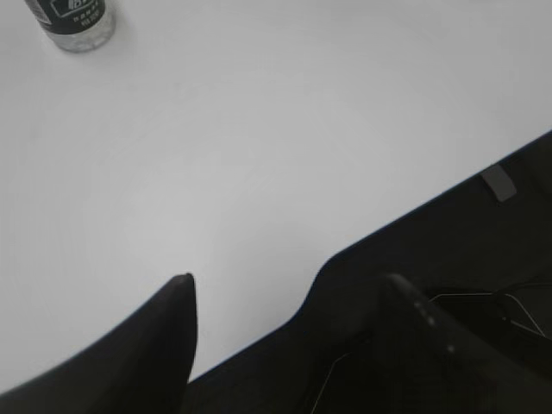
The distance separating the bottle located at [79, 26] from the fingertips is 33.7 cm.
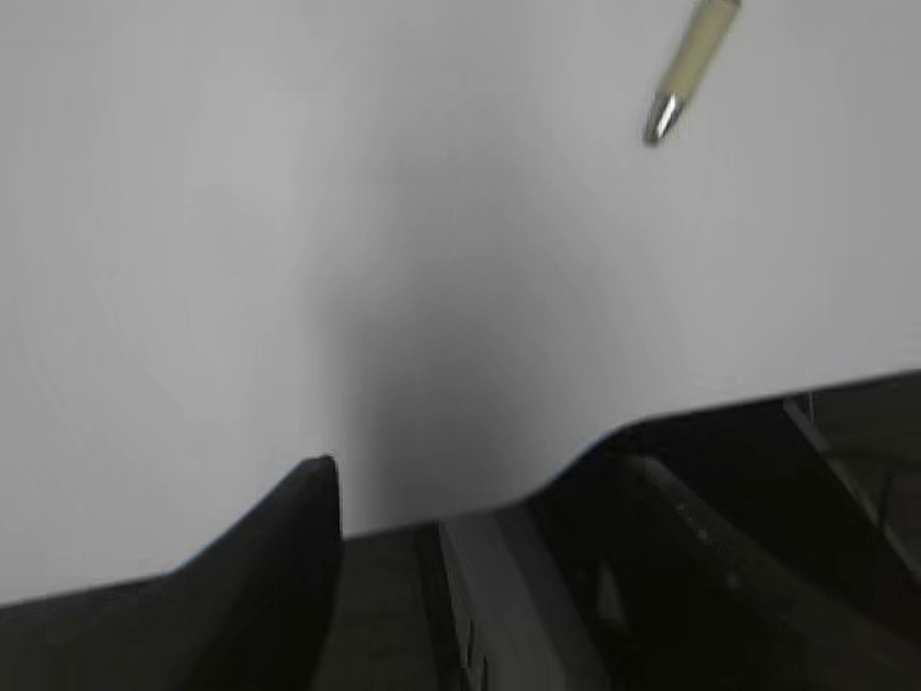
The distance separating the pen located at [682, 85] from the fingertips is 17.0 cm.
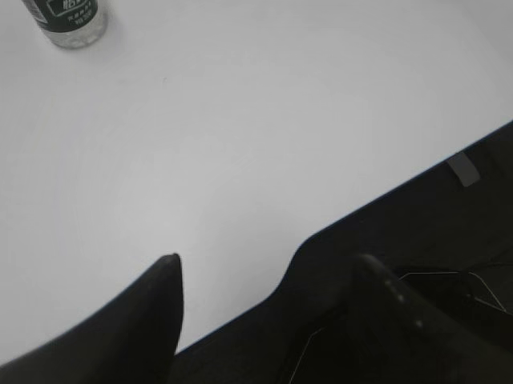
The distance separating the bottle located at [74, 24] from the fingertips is 33.8 cm.
